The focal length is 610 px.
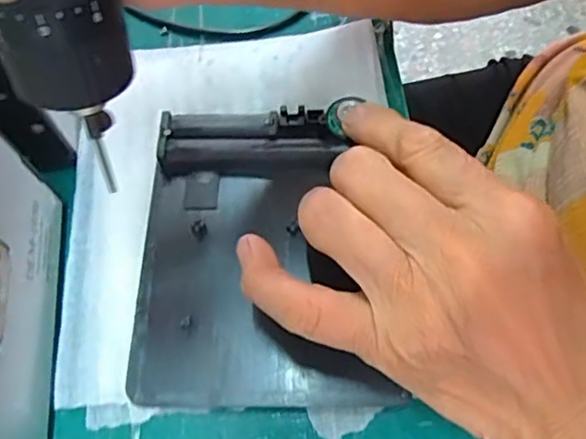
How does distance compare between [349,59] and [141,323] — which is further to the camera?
[349,59]

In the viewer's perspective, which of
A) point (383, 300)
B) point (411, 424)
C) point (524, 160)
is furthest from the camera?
point (524, 160)

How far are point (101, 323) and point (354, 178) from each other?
0.400 feet

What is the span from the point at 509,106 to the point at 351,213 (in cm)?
25.6

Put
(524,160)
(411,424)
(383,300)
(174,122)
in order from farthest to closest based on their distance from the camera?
(524,160) > (174,122) > (411,424) > (383,300)

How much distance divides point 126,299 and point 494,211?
15.3cm

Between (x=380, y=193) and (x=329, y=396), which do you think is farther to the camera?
(x=329, y=396)

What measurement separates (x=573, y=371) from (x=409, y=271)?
71mm

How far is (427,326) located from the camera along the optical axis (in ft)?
0.66

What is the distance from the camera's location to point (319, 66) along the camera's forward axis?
299 mm

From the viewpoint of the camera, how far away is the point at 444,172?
0.696 feet

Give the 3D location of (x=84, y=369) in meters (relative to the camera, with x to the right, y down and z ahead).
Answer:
(-0.082, 0.059, 0.244)

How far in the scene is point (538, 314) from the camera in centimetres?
20.2

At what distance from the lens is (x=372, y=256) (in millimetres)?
203

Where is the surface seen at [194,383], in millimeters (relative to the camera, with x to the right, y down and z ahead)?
(-39, 65, 245)

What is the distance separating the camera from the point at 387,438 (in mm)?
233

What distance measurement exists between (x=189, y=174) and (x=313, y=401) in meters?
0.12

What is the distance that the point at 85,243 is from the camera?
0.871ft

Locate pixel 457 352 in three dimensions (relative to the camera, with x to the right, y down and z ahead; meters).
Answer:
(0.056, 0.046, 0.205)

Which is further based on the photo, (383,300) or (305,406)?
(305,406)

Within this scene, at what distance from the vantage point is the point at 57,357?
9.57 inches

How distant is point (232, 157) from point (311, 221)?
8.5 centimetres

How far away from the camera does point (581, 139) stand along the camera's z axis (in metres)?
0.28
